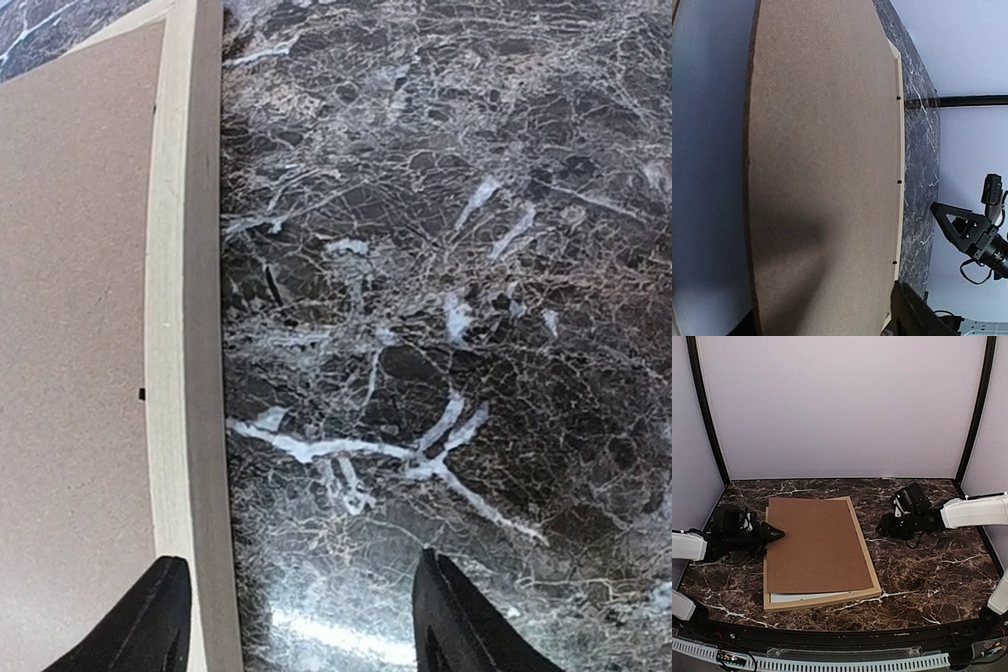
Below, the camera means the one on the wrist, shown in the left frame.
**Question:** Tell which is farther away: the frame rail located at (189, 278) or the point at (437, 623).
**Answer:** the frame rail located at (189, 278)

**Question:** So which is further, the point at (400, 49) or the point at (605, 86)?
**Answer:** the point at (400, 49)

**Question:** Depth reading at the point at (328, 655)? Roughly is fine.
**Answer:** approx. 151 millimetres

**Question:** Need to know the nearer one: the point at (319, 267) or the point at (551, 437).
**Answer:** the point at (551, 437)

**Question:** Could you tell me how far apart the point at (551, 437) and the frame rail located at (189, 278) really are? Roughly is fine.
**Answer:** approx. 134 millimetres

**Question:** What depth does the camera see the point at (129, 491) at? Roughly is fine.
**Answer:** approx. 166 millimetres

